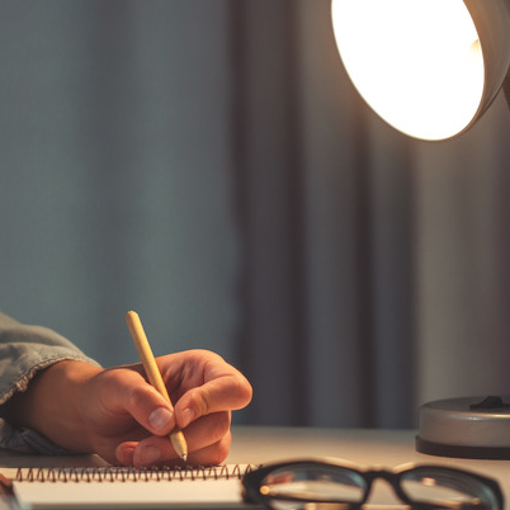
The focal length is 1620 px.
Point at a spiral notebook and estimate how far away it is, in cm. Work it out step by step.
Location: (124, 487)
Edge pixels: (5, 487), (239, 487)
Size in the image = 239 - 5 = 234 px
Physical size ~ 14.0 cm
Distance = focal length * physical size / size in the image = 1620 * 14.0 / 234 = 96.9 cm
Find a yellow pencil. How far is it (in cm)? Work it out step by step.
Location: (154, 376)
Edge pixels: (130, 311), (185, 459)
Size in the image = sqrt((185 - 130)**2 + (459 - 311)**2) = 158 px
Physical size ~ 11.4 cm
Distance = focal length * physical size / size in the image = 1620 * 11.4 / 158 = 116.9 cm
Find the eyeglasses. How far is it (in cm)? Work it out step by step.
Location: (355, 490)
Edge pixels: (244, 490), (503, 500)
Size in the image = sqrt((503 - 244)**2 + (500 - 490)**2) = 259 px
Physical size ~ 14.0 cm
Distance = focal length * physical size / size in the image = 1620 * 14.0 / 259 = 87.6 cm
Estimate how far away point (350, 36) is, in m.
1.29
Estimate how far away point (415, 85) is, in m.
1.27
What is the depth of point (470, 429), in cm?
119.8
